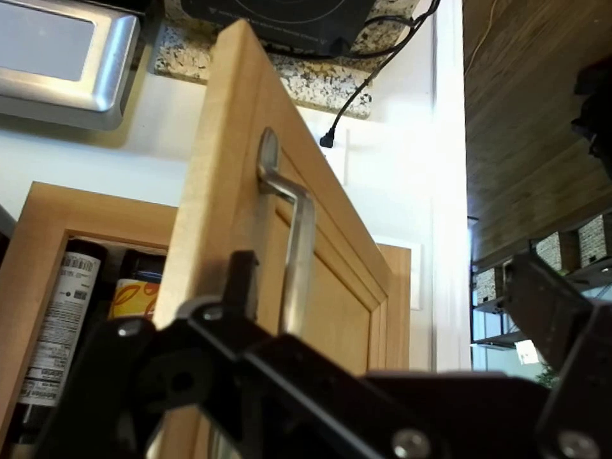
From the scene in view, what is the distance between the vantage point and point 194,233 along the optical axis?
0.160 m

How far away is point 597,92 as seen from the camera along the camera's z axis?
2.389 meters

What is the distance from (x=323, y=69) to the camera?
3.082ft

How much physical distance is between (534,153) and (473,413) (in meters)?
3.168

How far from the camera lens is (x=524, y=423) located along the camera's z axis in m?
0.084

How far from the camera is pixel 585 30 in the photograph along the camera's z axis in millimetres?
2035

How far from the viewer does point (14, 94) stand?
0.659m

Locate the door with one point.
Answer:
(344, 306)

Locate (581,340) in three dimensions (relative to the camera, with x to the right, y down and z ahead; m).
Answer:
(0.058, 0.024, 0.100)

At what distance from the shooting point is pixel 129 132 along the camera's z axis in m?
0.821

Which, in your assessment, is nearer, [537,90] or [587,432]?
[587,432]

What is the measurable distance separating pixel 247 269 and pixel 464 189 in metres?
0.890

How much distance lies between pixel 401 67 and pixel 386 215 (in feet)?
1.177

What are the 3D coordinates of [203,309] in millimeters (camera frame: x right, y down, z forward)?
(-26, 20, 116)

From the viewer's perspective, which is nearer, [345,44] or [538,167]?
[345,44]

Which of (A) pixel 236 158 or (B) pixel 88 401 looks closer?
(B) pixel 88 401

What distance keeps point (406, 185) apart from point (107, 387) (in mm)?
878

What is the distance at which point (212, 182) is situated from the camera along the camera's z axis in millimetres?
168
